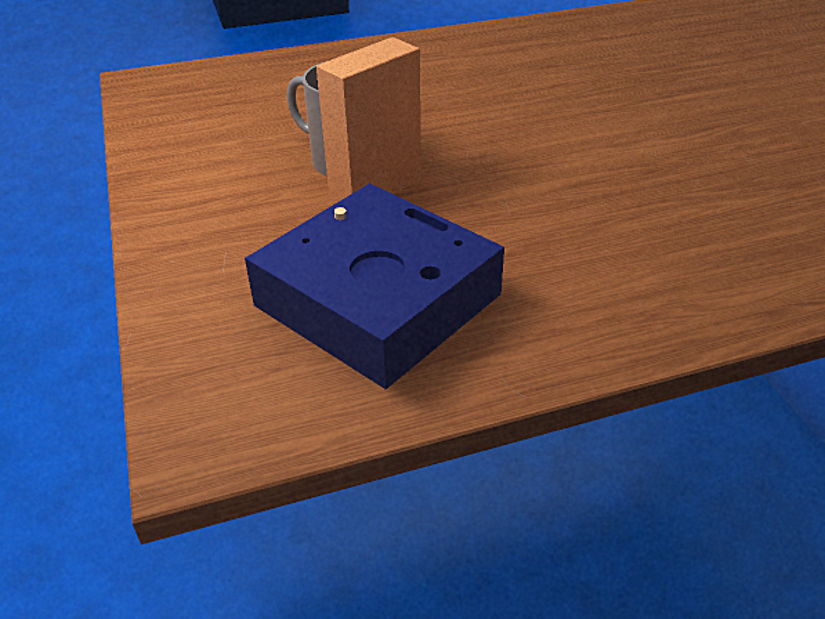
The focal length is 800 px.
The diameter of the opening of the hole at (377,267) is 0.047 metres.
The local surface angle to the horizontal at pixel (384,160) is 90 deg.
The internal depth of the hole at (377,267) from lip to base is 0.006 metres.
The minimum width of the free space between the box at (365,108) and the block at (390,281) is 0.032 metres.
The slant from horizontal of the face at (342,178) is 90 deg.
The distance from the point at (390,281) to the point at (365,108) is 0.199 metres.
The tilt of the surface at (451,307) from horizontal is 90 deg.
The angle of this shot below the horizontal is 41 deg.
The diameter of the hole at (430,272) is 0.018 metres.
